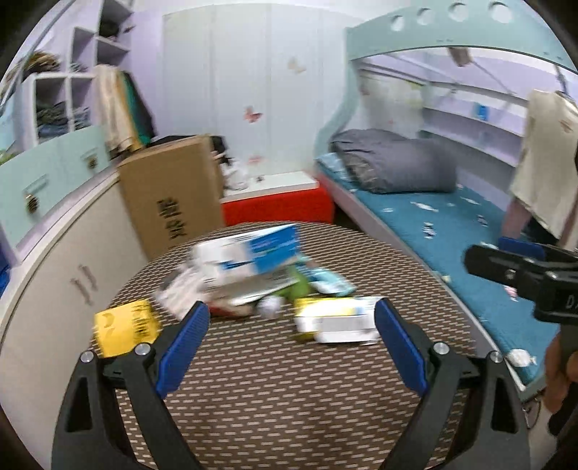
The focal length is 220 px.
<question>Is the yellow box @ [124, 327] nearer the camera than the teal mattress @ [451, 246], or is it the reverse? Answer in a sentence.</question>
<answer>Between the yellow box @ [124, 327] and the teal mattress @ [451, 246], the one closer to the camera is the yellow box.</answer>
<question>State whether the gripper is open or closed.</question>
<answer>The gripper is open.</answer>
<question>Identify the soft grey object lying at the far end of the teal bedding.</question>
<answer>It is a grey pillow.</answer>
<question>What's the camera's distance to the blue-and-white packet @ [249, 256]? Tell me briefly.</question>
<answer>The camera depth at the blue-and-white packet @ [249, 256] is 9.4 inches.</answer>
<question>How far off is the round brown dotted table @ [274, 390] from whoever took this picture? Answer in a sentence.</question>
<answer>The range from the camera to the round brown dotted table @ [274, 390] is 7.8 inches.</answer>
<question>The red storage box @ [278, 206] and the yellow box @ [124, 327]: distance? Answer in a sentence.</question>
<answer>The red storage box @ [278, 206] and the yellow box @ [124, 327] are 52.9 inches apart.</answer>
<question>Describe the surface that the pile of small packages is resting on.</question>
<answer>The packages are on a round brown surface with a pattern of light marks.</answer>
